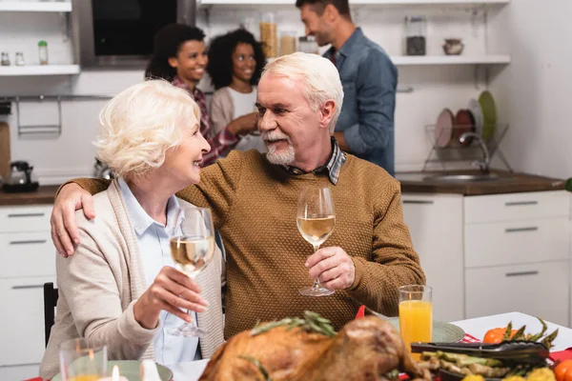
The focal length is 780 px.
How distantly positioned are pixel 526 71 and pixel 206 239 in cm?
325

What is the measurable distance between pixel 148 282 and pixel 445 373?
78 centimetres

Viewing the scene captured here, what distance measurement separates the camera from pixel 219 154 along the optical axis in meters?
3.66

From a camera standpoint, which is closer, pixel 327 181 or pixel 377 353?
pixel 377 353

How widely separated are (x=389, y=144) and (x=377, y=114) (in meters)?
0.21

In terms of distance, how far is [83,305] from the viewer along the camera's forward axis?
1619mm

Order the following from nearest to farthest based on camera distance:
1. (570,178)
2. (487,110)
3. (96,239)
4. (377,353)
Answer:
(377,353)
(96,239)
(570,178)
(487,110)

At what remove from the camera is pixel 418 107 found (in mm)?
4535

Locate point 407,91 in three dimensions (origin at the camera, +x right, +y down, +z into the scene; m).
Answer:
(0.70, -0.57, 4.50)

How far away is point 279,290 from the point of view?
2.03m

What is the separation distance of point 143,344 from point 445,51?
3332 millimetres

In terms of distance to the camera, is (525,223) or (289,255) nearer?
(289,255)

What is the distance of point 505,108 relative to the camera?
4.45 meters

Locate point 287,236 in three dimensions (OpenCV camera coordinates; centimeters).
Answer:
(0, 12, 206)

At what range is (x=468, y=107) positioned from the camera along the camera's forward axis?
4605 mm

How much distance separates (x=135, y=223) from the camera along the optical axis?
176cm

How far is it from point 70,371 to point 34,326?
2.60m

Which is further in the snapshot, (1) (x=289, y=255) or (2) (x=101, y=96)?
(2) (x=101, y=96)

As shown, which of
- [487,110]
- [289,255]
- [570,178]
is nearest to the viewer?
[289,255]

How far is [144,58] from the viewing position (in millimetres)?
4109

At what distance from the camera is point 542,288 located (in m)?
3.85

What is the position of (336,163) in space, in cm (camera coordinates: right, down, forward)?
(14, -7, 215)

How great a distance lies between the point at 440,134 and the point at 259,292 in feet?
8.88
